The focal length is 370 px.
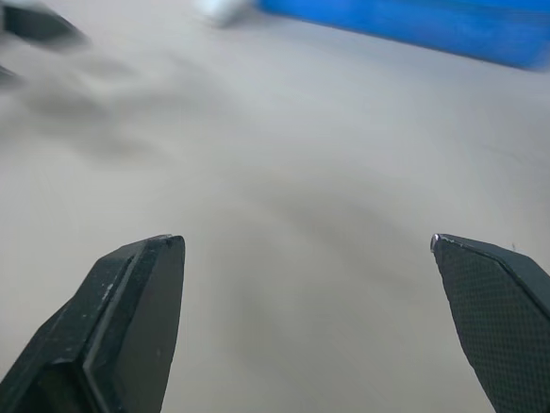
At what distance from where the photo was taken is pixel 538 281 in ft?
0.221

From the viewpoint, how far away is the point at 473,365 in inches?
3.19

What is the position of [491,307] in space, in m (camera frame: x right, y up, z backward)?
(0.044, -0.020, -0.074)

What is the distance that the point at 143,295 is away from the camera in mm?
65

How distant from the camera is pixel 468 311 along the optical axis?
83 millimetres

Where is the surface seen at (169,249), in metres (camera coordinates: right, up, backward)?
(-0.024, -0.010, -0.084)

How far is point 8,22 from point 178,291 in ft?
1.053

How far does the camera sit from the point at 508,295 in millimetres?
69

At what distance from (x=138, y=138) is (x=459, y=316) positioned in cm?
25.6

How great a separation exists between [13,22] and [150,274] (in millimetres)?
326

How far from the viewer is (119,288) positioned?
0.064 m

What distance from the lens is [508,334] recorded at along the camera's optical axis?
69 millimetres

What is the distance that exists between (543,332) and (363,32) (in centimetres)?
36.8

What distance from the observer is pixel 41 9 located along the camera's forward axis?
0.280 metres

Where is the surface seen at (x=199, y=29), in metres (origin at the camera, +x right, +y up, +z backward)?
(-0.085, 0.198, -0.415)

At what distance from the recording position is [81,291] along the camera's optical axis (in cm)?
6.4

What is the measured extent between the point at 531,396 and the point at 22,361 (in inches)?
3.27
